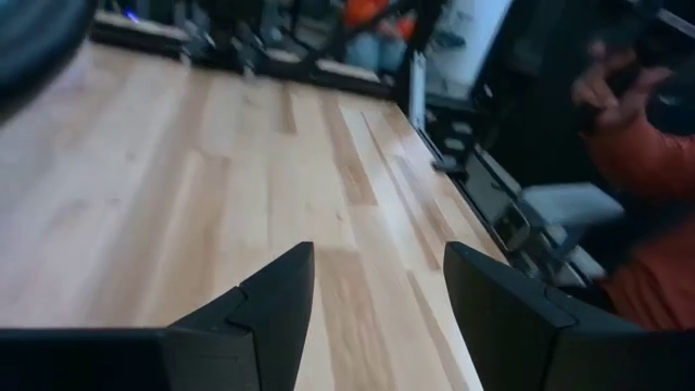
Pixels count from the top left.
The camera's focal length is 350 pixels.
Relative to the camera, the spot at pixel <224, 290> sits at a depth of 276 millimeters.
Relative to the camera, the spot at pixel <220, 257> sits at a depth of 300 millimeters.
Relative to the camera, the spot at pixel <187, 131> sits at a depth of 444 millimeters.
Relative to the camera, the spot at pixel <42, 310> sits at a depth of 226 millimeters.
